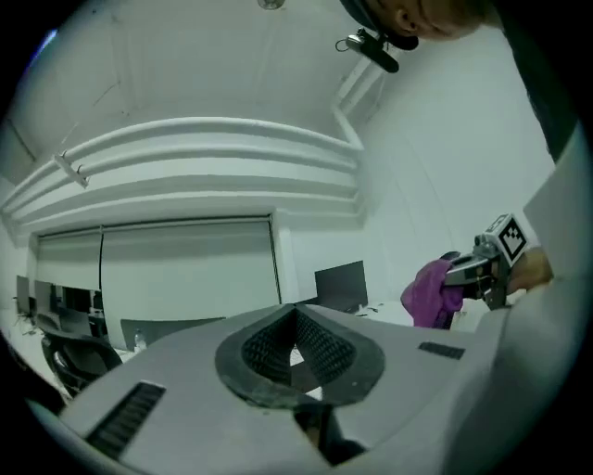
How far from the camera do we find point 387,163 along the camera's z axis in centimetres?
127.2

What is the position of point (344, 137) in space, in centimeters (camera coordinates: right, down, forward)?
(71.1, -141.8, 170.9)

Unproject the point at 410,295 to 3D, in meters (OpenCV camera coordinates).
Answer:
(0.234, 0.120, 0.221)

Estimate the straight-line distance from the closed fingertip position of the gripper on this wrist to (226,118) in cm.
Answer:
93.1

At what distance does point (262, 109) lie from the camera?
1425 mm

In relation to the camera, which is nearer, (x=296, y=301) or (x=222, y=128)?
(x=222, y=128)

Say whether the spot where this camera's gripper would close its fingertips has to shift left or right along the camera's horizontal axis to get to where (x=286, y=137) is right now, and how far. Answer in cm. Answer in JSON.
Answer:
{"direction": "left", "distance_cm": 5.9}

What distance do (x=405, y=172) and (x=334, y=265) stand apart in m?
1.197

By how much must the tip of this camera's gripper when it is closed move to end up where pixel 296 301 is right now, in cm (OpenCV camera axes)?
(0.8, 45.8, 91.0)

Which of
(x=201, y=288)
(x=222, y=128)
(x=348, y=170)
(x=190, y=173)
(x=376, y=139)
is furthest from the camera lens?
(x=376, y=139)

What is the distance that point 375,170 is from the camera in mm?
1407

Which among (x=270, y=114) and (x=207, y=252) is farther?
(x=270, y=114)

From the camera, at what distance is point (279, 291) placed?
1.206m

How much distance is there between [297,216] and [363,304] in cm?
104.8

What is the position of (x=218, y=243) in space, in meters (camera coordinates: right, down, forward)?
(-0.670, 0.066, 1.129)

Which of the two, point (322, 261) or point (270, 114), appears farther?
point (270, 114)

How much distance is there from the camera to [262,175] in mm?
1108

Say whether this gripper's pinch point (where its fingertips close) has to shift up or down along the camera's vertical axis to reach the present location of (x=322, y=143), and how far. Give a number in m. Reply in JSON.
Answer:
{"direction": "up", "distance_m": 0.696}

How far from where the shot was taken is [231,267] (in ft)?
3.668

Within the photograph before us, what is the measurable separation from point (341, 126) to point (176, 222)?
1788mm

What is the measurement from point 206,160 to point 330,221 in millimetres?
1279

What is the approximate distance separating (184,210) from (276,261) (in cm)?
88.6

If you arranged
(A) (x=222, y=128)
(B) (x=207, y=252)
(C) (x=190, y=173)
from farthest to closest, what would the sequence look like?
(B) (x=207, y=252)
(C) (x=190, y=173)
(A) (x=222, y=128)

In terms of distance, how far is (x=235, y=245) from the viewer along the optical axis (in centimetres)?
118.3

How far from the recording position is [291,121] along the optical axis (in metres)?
1.523

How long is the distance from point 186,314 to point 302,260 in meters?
1.076

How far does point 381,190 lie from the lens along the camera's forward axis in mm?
1378
